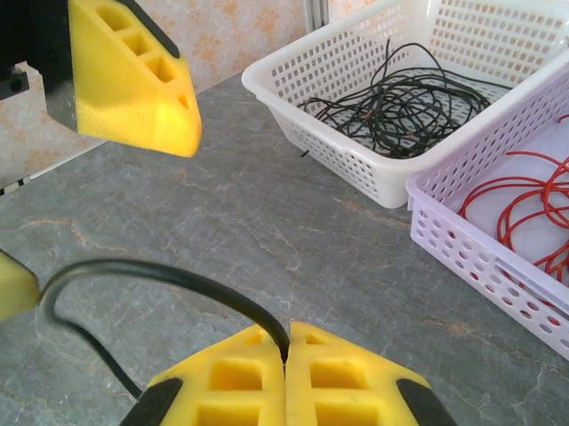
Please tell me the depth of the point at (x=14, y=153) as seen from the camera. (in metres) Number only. 0.573
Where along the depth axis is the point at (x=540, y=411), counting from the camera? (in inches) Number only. 9.7
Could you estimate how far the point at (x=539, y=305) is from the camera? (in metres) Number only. 0.247
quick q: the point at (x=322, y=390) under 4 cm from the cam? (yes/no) no
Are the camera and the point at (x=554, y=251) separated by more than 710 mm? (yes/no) no
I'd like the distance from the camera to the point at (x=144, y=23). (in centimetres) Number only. 13.3
